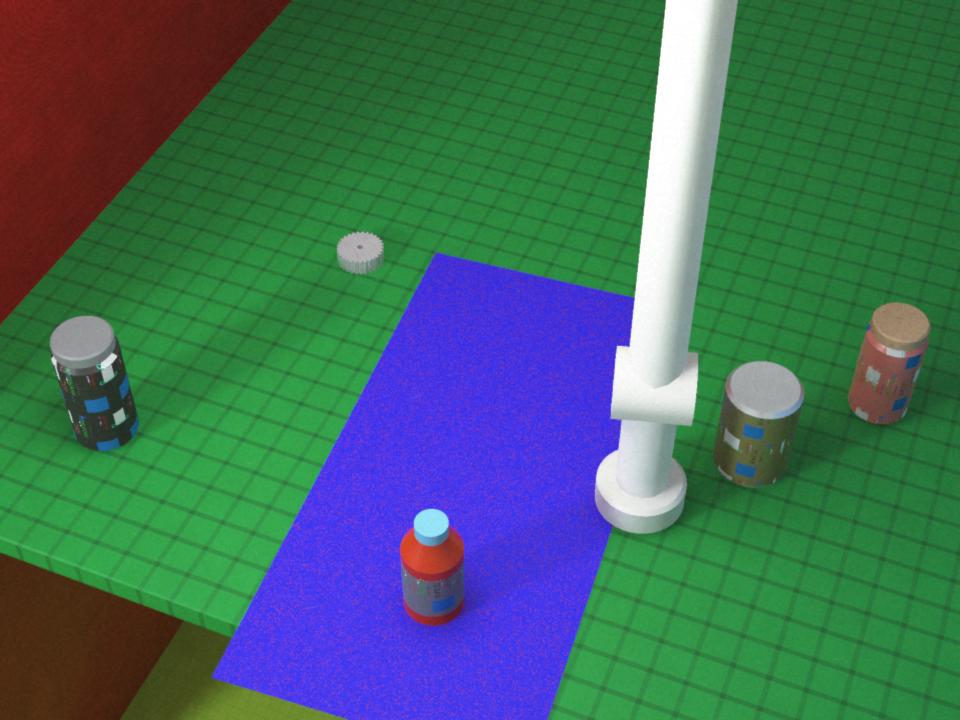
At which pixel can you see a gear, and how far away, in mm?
(360, 253), 1640 mm

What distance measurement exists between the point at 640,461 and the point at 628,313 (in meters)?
0.297

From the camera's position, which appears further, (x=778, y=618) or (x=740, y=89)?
(x=740, y=89)

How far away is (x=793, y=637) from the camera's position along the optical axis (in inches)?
51.74

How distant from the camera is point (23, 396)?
4.968ft

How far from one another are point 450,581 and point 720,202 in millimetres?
668

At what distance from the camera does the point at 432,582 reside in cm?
127.1

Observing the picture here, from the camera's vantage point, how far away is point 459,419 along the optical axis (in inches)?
58.74

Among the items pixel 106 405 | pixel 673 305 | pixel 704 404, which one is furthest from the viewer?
pixel 704 404

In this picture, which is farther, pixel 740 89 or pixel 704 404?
pixel 740 89

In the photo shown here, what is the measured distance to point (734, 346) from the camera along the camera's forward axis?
61.64 inches

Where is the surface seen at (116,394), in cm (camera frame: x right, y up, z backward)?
(-35.3, -3.4, -141.4)

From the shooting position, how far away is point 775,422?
1.358 m

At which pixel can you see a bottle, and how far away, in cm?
(432, 569), 126.1 cm

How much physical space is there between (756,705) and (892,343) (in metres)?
0.379

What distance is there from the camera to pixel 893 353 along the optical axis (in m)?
1.412

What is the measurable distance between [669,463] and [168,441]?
0.505m

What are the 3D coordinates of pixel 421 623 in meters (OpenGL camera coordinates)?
(-0.053, -0.239, -1.322)

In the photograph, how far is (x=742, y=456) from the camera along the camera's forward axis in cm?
140.0
